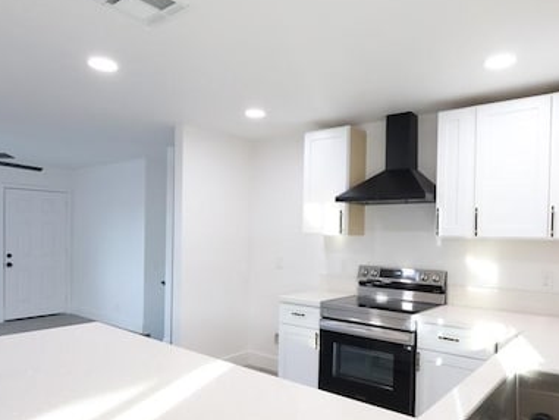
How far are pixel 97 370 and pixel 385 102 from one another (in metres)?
2.51

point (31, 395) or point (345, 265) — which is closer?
point (31, 395)

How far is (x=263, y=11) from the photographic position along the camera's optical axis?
6.20 ft

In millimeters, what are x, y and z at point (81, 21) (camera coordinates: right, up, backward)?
(-893, 846, -2032)

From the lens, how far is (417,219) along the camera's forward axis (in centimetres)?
334

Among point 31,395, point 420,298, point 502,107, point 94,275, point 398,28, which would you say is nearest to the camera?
point 31,395

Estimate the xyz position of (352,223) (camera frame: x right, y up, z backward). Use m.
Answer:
(0.62, -0.12, -3.50)

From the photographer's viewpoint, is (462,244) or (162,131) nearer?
(462,244)

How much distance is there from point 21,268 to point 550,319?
22.9 feet

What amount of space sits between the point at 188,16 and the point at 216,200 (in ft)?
7.50

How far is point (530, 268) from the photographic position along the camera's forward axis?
9.11 ft

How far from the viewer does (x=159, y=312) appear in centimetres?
561

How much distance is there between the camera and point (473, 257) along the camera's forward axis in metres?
3.03

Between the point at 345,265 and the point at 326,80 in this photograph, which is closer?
the point at 326,80

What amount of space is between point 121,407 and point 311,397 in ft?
1.68

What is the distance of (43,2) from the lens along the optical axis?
188cm

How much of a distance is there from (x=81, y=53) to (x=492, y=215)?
8.50ft

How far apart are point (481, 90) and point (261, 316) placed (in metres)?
2.84

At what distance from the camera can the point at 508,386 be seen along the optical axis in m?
1.41

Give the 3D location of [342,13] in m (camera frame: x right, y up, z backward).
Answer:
(0.28, 0.83, -1.89)

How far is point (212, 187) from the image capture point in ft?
13.4

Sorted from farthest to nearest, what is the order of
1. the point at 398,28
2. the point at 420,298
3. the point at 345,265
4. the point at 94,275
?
the point at 94,275
the point at 345,265
the point at 420,298
the point at 398,28

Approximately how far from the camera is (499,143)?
2669 millimetres
